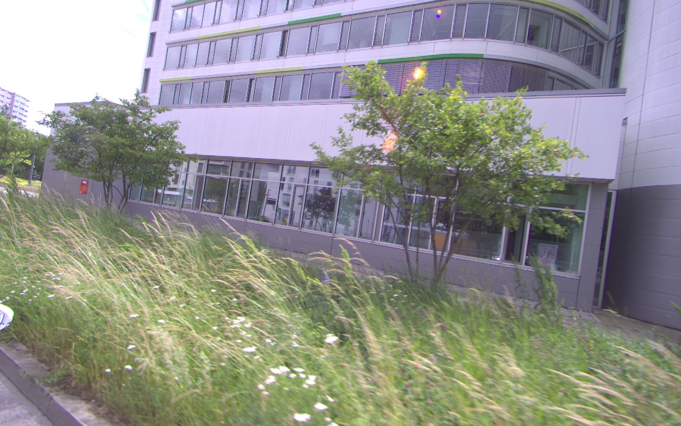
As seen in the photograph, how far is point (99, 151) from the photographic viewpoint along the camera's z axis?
30.0 ft

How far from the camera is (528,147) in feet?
15.2

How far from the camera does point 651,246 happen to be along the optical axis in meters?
9.91

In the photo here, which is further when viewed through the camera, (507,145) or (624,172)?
(624,172)

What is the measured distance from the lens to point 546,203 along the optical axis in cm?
507

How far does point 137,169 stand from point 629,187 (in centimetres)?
1454

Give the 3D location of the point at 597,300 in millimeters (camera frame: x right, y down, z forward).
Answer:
(8518, 2495, 11657)

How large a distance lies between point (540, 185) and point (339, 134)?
3.25m

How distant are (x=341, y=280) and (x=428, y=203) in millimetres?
1918

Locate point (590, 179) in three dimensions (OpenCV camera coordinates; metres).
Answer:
(6.83, -1.15, 9.64)

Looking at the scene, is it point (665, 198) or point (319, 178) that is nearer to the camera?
point (665, 198)

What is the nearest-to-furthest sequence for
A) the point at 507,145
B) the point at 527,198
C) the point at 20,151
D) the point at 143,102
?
the point at 507,145 → the point at 527,198 → the point at 143,102 → the point at 20,151

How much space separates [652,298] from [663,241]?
1541mm

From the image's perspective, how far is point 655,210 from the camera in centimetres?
992

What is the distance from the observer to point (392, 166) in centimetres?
558

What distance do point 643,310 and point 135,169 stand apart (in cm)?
1546

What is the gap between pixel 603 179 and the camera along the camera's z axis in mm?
9491

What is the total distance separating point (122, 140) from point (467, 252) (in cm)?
1031

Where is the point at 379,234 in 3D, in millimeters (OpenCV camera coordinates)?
(1381, 426, 12812)

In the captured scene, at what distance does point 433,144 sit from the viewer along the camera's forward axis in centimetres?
471

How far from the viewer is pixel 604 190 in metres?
9.87

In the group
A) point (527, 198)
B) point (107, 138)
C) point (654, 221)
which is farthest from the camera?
point (654, 221)
